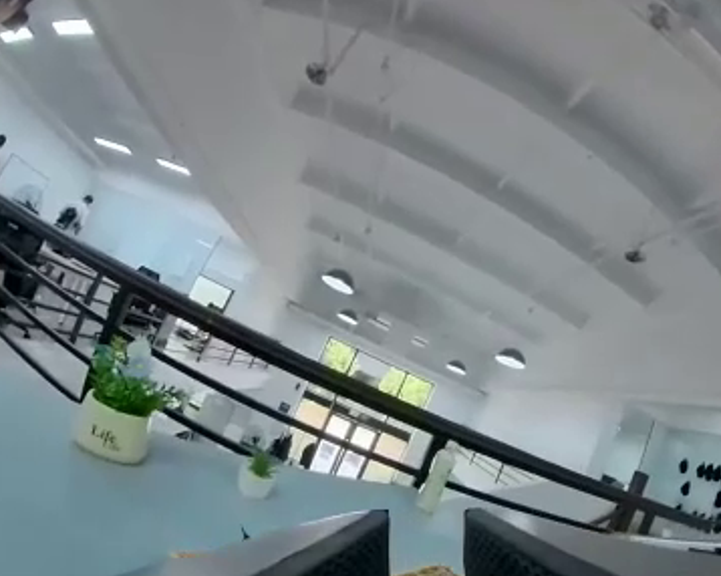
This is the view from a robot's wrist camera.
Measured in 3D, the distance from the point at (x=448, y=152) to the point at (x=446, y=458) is 348.3 centimeters.
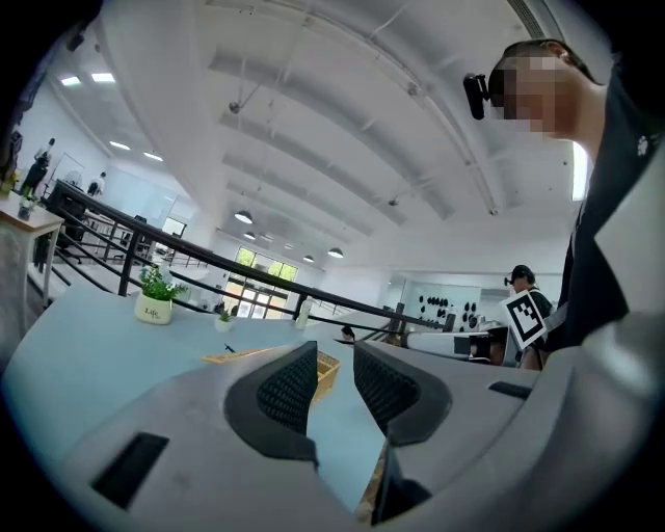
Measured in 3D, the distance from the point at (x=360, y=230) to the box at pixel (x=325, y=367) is 528.5 centimeters.
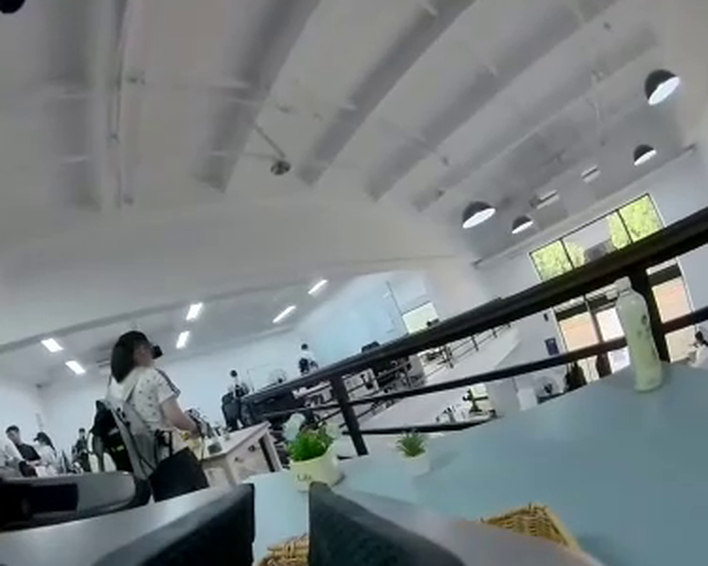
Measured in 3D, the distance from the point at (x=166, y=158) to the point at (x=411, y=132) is 325.8 centimeters.
